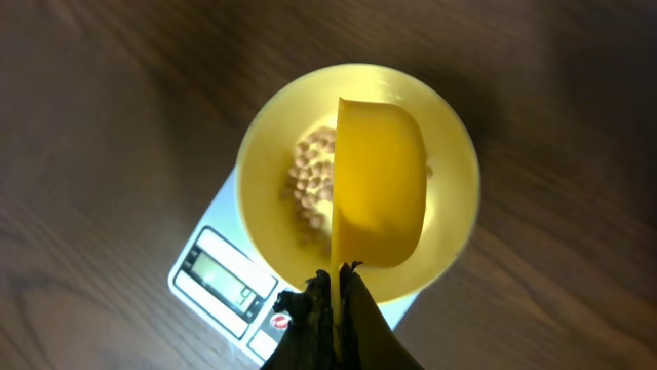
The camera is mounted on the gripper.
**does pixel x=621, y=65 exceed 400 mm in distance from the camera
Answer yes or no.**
no

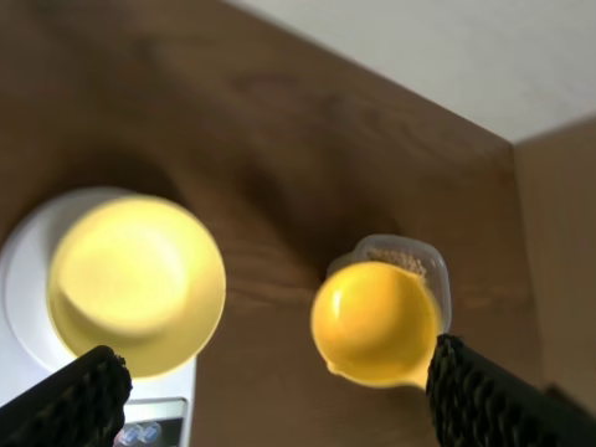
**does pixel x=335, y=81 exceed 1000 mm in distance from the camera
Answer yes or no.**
no

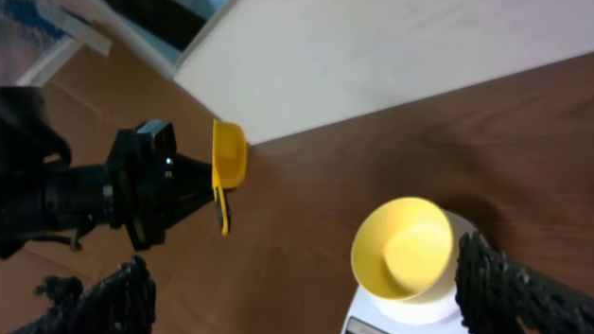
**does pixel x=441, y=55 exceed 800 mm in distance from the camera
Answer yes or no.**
no

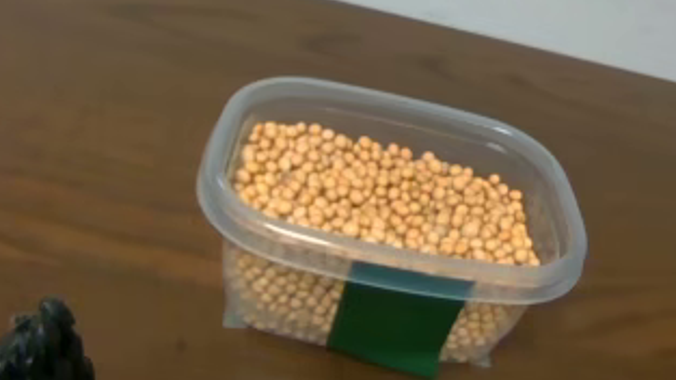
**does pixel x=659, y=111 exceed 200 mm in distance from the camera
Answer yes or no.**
yes

